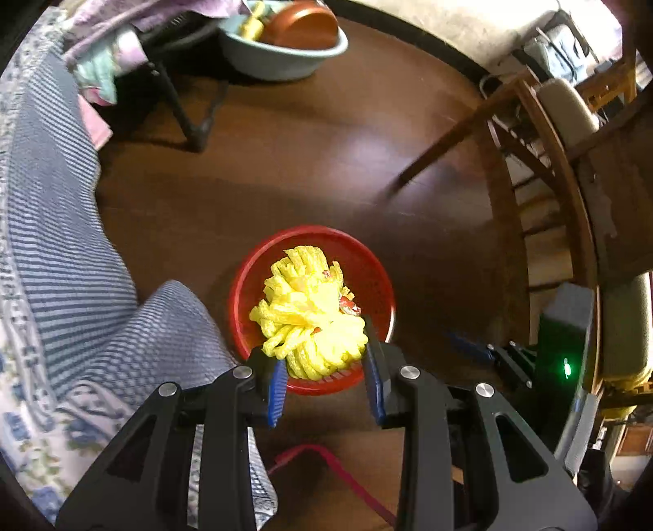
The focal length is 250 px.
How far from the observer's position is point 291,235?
0.30m

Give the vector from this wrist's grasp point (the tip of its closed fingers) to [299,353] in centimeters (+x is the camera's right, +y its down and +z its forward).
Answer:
(-1.1, 0.2, -3.4)

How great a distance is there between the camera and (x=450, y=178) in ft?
2.30

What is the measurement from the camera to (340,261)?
364 mm

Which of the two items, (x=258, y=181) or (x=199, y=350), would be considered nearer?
(x=199, y=350)

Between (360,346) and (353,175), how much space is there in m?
0.54

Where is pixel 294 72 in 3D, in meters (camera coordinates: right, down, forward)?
(-0.090, -0.513, 0.537)

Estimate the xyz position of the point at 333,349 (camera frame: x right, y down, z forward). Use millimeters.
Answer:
(3, 35, 97)

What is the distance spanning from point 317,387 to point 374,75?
957 mm

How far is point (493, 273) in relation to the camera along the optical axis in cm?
68.1

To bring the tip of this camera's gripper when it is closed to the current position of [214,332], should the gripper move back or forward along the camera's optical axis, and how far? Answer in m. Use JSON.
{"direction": "forward", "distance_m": 0.129}

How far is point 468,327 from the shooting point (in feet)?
1.97

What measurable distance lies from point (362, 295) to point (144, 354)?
0.30 metres

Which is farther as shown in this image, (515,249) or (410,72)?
(410,72)

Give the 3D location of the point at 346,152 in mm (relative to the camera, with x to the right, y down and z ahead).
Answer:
(48, -274, 589)

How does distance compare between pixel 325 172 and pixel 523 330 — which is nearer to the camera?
pixel 523 330

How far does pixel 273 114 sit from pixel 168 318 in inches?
22.10

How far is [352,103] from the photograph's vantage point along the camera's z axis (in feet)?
2.11

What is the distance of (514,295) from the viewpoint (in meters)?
0.28

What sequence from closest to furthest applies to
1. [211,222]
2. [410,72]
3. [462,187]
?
1. [211,222]
2. [462,187]
3. [410,72]

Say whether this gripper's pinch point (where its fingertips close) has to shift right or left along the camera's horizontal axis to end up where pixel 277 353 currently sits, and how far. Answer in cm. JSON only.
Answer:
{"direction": "left", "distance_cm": 1.9}

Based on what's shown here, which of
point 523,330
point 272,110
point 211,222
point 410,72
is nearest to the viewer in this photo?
point 523,330

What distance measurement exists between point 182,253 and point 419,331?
21.15 inches

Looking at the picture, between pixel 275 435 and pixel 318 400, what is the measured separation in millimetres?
114

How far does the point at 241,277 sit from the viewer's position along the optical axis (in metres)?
0.28

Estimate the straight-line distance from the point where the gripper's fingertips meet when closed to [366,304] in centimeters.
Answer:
24.4

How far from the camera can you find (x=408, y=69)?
812 mm
